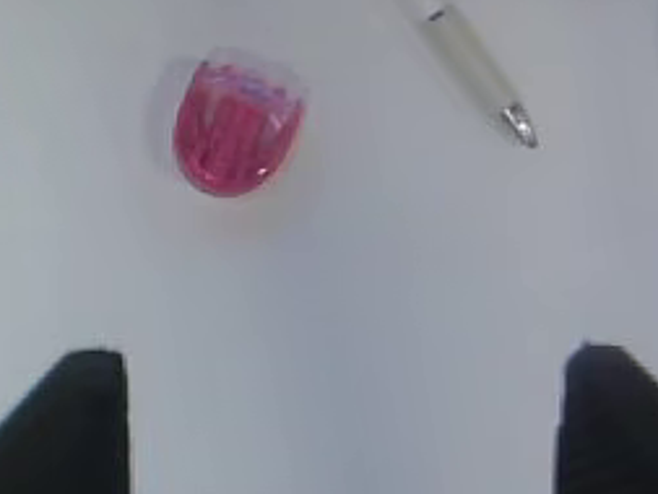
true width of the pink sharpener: 3.9 cm
